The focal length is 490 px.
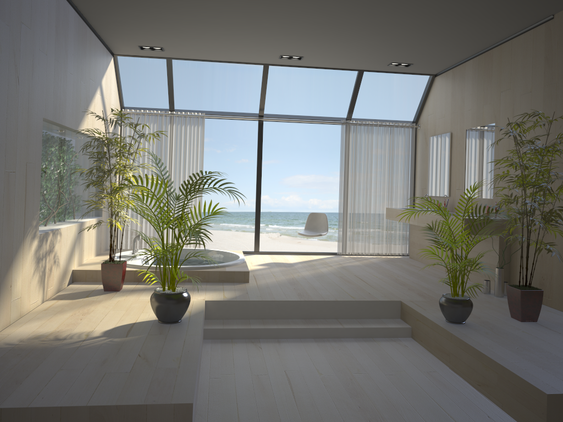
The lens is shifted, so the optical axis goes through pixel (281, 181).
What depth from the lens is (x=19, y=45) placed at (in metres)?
3.52

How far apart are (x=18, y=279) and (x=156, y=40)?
3.32 m

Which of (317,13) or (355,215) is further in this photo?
(355,215)

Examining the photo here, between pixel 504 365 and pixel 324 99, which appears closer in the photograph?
pixel 504 365

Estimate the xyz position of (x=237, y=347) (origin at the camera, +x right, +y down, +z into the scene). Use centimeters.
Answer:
(-35, 134, 393)

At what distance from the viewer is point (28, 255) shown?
3.82m

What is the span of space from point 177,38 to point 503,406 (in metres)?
4.88

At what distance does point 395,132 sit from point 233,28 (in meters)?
3.41

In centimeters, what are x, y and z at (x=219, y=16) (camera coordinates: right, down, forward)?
(-63, -168, 495)

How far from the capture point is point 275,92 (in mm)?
17810

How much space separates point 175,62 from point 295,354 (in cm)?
1486

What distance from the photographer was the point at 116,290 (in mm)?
4625

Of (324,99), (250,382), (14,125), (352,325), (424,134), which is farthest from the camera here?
(324,99)

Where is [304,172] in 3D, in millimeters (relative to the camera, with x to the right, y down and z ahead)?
(835, -330, 17805)

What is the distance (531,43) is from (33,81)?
4657mm

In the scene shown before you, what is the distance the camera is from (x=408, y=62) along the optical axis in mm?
6509

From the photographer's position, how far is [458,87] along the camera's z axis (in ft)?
21.1

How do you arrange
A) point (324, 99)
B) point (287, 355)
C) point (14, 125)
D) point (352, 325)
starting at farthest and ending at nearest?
1. point (324, 99)
2. point (352, 325)
3. point (287, 355)
4. point (14, 125)

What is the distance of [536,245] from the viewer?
13.2 ft

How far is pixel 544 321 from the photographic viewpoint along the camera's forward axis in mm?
4011

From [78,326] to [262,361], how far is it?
4.45 ft

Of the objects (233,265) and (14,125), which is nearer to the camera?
(14,125)

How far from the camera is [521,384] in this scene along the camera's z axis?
109 inches
